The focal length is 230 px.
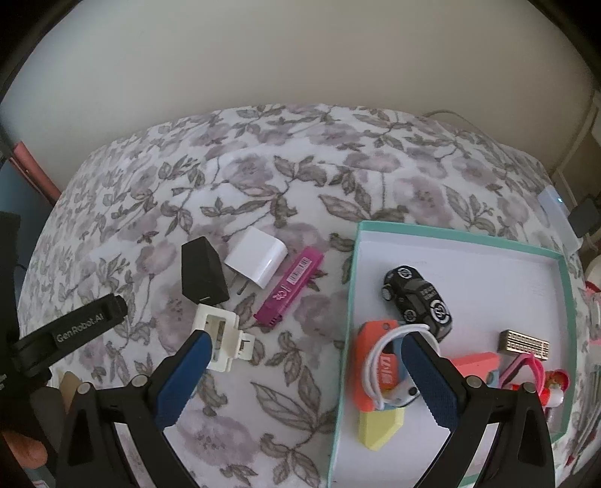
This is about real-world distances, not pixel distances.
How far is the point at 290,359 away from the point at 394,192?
0.205 metres

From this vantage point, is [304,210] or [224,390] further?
[304,210]

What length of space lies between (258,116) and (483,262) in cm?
40.0

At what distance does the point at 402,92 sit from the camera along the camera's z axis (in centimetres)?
30.1

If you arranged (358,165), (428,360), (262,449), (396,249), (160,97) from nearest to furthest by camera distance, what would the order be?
(428,360), (262,449), (396,249), (358,165), (160,97)

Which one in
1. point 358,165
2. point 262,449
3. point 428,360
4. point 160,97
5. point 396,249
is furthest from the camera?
point 160,97

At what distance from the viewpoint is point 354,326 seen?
18.6 centimetres

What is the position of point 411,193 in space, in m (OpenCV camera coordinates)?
(0.123, -0.082, 0.237)

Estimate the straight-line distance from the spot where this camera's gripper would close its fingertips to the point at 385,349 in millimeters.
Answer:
70

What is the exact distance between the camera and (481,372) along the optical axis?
0.134m

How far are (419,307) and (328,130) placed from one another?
274mm

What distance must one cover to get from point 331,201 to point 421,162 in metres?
0.144

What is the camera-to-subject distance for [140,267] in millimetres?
236

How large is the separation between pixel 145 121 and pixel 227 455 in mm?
703

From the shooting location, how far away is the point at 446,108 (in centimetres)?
29.7

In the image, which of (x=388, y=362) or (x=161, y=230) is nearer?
(x=388, y=362)

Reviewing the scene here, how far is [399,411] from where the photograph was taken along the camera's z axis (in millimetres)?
139

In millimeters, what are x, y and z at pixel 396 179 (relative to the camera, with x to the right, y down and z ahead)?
(106, -99, 242)

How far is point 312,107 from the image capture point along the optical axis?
1.092 feet

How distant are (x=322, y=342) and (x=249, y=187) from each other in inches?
7.51

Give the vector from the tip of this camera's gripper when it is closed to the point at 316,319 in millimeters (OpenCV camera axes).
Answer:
(9, 11, 65)

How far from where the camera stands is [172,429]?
15.7 centimetres

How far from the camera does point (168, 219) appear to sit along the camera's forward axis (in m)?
0.258

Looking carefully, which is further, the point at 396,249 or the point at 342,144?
the point at 342,144

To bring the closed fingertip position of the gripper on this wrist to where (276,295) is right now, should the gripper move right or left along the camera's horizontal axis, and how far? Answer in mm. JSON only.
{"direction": "left", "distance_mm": 25}

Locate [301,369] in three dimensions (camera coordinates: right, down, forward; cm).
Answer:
(-0.2, 8.7, 17.8)

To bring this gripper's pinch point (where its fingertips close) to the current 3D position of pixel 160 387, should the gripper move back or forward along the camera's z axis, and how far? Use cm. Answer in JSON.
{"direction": "back", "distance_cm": 6.9}
